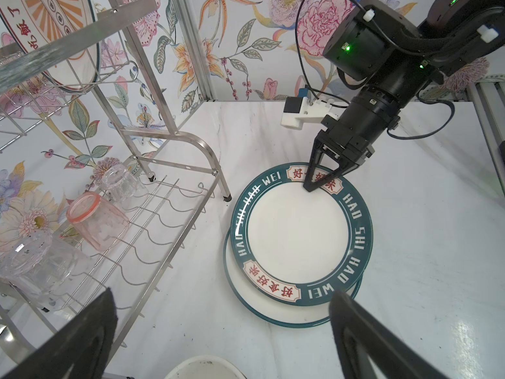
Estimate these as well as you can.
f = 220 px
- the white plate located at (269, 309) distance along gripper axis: 122 mm
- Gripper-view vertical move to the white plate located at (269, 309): down
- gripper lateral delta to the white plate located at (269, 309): right: 62 mm
